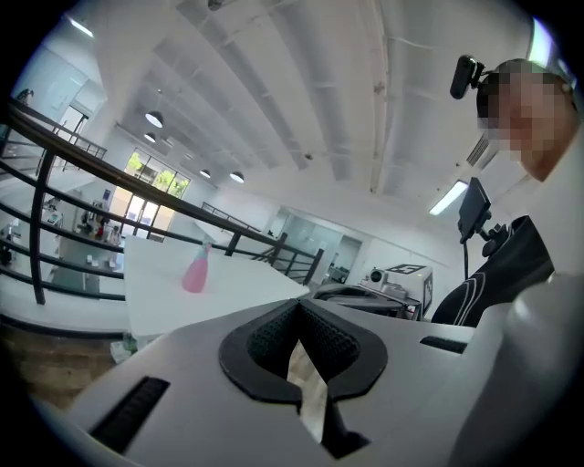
Question: Compute the depth of the point at (x=202, y=308) in camera coordinates. Answer in m. A rough figure will do.
Answer: 0.4

Question: Range to the point at (x=334, y=159)? Answer in m. A rough figure will do.
Answer: 3.6

Question: between the point at (x=388, y=243) and the point at (x=401, y=125) which is further from camera
Answer: point at (x=388, y=243)

